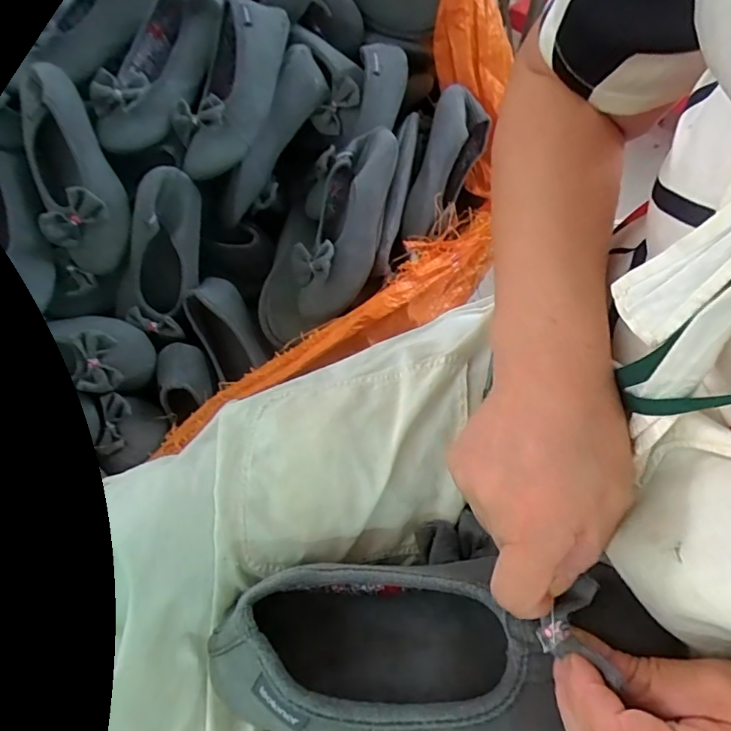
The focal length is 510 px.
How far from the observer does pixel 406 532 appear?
0.332 m

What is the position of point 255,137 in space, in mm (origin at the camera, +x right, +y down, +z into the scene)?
(-137, -282, 635)

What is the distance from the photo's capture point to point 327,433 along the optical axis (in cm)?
32.0

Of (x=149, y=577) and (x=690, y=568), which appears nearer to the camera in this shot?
(x=690, y=568)

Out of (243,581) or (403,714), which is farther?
(243,581)

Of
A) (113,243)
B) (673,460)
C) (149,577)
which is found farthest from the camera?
(113,243)

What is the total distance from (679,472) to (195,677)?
29.0cm

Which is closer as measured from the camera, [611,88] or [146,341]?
[611,88]

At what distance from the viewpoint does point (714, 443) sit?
0.205m

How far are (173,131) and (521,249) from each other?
533 millimetres

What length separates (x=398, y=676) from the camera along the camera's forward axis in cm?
27.3

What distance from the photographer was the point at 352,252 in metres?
0.592

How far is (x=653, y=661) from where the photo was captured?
229 mm

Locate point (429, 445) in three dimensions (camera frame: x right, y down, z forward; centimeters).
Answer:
(4.1, 5.1, 33.0)

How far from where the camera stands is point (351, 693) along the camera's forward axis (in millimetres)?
268

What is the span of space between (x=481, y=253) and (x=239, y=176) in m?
0.322

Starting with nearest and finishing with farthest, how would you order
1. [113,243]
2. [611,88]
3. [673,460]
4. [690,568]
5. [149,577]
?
[690,568] < [673,460] < [611,88] < [149,577] < [113,243]

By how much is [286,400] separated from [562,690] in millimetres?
224

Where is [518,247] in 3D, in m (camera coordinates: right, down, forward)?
(0.083, -0.064, 0.279)

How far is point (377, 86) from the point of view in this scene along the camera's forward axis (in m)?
0.658

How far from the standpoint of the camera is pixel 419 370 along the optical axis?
345mm

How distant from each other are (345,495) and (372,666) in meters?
0.093

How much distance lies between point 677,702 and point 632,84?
0.938 ft
